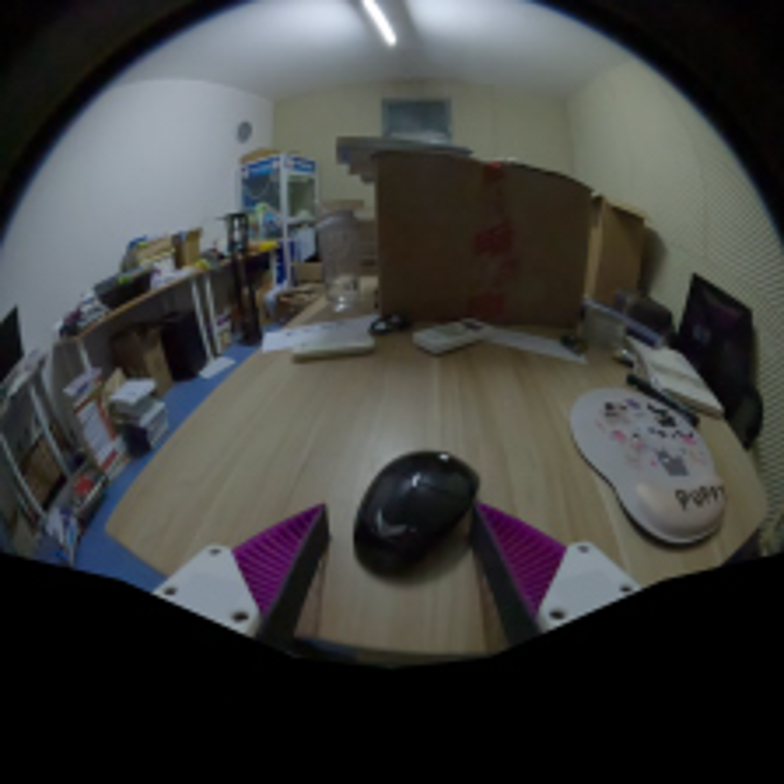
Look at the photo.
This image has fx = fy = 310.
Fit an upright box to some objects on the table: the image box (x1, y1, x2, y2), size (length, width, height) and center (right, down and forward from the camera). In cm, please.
- black computer mouse: [354, 452, 480, 574]; [8.9, 5.8, 3.4]; [1.3, 7.8, 19.1] cm

